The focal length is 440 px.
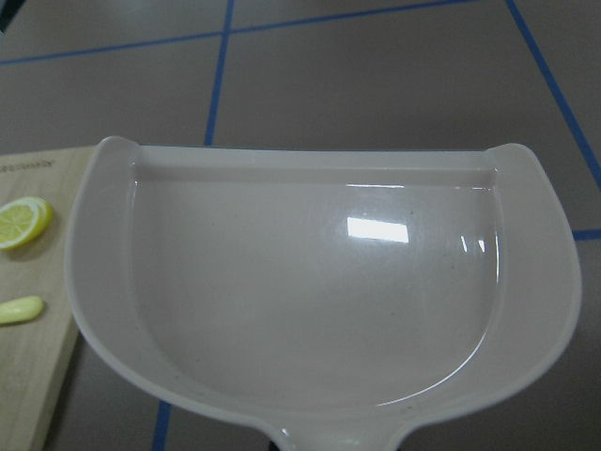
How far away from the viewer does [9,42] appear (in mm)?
790

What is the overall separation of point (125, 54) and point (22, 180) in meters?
0.28

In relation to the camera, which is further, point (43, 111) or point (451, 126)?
point (43, 111)

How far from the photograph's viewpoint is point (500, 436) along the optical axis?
1.025ft

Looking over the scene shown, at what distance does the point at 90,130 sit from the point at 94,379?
14.36 inches

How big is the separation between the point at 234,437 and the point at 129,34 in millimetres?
680

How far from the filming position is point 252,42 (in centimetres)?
66.6

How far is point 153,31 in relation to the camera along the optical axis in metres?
0.73

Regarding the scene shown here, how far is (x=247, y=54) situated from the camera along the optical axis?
25.58 inches

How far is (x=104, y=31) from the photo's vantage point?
0.76 meters

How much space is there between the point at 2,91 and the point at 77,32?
0.562 ft

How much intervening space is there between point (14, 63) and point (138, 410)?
2.214 ft

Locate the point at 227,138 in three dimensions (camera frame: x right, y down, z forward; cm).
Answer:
(-9.2, -11.3, 55.1)

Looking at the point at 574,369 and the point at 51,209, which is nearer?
the point at 574,369

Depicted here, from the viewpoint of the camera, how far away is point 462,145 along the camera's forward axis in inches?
19.10

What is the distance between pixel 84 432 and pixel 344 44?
0.56 m

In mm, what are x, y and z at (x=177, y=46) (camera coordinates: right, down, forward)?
(-195, -287, 691)

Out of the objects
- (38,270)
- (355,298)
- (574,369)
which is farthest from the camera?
(38,270)

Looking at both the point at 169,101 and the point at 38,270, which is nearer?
the point at 38,270

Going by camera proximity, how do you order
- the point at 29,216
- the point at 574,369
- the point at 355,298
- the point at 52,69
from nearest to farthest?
the point at 355,298 → the point at 574,369 → the point at 29,216 → the point at 52,69

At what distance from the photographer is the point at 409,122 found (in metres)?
0.52

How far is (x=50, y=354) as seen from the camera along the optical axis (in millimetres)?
389

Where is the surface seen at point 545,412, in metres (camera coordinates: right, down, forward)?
(0.179, 0.136, 0.319)
